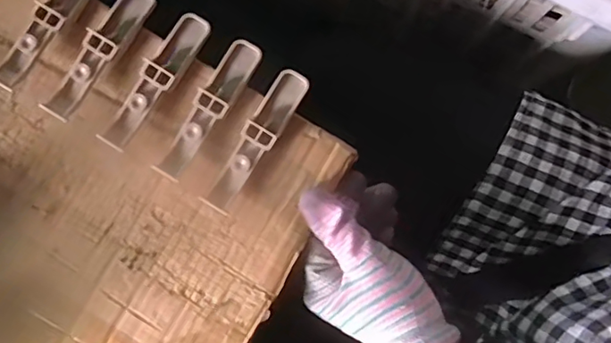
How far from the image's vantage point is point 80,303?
348mm

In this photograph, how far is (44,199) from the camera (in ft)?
1.177

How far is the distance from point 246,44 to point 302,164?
0.282 ft

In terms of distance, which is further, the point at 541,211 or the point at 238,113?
the point at 541,211

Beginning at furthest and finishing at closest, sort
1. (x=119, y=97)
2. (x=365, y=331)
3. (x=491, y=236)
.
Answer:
1. (x=491, y=236)
2. (x=119, y=97)
3. (x=365, y=331)

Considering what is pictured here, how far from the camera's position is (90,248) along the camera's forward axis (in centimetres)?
35.4

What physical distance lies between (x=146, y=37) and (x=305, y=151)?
0.131 meters

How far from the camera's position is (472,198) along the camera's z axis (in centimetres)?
41.0

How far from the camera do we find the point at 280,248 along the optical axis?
34.3 centimetres

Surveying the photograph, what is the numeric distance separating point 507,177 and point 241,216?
7.70 inches

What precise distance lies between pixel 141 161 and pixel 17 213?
3.39 inches

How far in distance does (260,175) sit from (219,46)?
0.422 metres

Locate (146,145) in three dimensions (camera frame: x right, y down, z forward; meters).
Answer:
(-0.104, -0.017, 0.363)

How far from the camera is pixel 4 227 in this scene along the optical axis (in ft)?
1.167

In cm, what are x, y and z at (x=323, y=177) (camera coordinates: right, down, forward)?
(1.2, 0.4, 35.4)

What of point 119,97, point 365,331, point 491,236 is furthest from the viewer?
point 491,236

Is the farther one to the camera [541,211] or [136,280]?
[541,211]

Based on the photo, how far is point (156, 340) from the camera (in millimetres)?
337

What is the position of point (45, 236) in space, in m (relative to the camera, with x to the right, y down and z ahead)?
(-0.167, 0.041, 0.354)

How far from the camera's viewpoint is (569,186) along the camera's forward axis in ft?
1.302

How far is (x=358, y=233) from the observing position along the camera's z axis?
0.339 m

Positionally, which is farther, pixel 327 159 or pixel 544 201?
pixel 544 201

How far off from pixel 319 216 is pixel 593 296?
0.616 feet
